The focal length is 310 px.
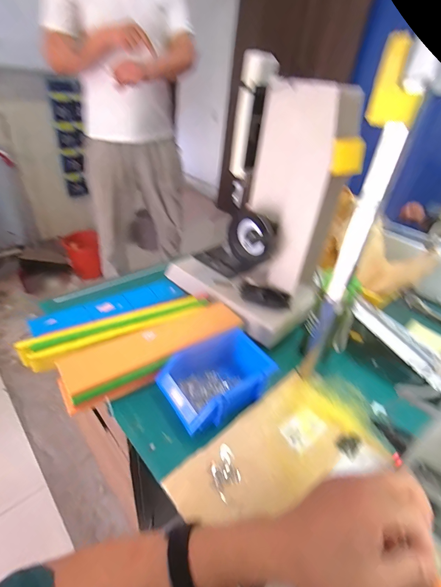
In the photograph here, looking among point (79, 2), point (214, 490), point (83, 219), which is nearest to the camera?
point (214, 490)

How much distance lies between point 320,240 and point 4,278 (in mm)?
2318

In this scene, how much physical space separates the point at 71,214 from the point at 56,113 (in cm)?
68.2

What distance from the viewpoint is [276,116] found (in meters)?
0.60

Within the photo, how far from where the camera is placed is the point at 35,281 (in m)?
2.25

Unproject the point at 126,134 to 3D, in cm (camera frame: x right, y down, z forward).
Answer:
(-44.0, -74.3, 144.0)

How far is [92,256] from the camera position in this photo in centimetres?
230.4

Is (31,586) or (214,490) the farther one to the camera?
(214,490)

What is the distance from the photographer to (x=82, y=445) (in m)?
1.20

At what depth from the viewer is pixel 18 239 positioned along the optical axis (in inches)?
85.89

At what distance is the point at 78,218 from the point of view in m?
2.43

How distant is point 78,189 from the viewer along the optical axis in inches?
87.35

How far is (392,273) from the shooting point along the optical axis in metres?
0.76

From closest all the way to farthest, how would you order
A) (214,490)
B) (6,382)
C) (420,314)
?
(214,490), (420,314), (6,382)

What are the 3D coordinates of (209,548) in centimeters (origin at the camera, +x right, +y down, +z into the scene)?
(-1.0, 23.6, 28.4)

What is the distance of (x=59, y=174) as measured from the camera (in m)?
2.23

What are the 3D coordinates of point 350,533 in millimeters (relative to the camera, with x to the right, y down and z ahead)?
(106, 196, 251)

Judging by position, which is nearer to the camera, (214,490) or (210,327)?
(214,490)

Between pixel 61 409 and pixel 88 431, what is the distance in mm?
209

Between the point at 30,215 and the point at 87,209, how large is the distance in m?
0.43

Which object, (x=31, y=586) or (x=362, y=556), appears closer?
(x=362, y=556)

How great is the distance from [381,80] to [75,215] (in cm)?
248.5

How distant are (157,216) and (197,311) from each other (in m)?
1.36
